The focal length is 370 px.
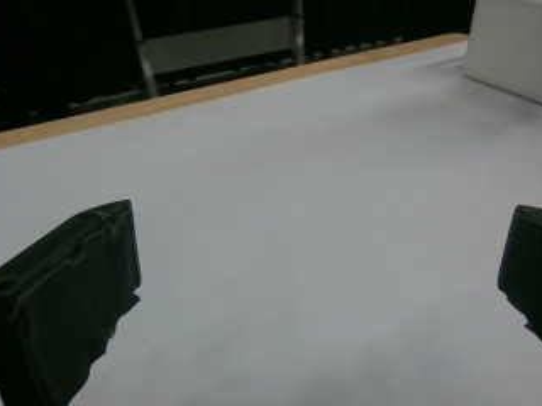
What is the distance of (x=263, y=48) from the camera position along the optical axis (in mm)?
1832

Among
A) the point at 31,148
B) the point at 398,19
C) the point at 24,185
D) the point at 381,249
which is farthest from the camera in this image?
the point at 398,19

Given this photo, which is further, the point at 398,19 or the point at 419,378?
the point at 398,19

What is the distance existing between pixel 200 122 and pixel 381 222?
22.8cm

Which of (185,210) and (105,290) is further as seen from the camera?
(185,210)

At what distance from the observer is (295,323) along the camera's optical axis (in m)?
0.194

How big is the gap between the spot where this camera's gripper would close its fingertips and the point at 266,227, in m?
0.143

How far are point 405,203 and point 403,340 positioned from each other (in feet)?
0.368

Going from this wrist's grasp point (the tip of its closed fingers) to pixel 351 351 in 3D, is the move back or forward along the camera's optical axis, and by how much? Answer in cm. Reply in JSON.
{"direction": "forward", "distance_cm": 6.7}

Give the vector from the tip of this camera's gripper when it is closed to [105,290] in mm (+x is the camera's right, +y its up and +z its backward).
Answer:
(-48, -10, 36)

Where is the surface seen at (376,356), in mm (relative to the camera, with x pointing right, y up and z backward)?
(52, -75, -177)

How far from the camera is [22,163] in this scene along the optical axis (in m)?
0.343

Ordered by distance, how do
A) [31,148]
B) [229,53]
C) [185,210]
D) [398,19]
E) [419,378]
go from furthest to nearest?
[398,19] → [229,53] → [31,148] → [185,210] → [419,378]

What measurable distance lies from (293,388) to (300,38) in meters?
1.885

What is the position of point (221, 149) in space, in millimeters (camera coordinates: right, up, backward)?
(-46, 49, -342)

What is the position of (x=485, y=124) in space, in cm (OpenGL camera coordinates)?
(21.2, 7.8, -35.3)

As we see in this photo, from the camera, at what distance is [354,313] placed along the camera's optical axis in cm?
19.6

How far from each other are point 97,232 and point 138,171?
258 mm

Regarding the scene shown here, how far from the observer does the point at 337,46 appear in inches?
99.22

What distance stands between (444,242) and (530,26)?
0.923 ft

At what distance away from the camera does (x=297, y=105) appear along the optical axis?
0.412 meters

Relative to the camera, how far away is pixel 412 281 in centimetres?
21.0

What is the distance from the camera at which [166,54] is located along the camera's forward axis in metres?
1.661

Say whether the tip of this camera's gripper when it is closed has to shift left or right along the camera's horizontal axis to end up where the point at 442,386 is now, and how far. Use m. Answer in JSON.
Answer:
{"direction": "right", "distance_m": 0.064}

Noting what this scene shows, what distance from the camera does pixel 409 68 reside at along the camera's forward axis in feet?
1.593

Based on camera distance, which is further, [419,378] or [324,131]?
[324,131]

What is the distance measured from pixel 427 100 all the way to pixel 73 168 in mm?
366
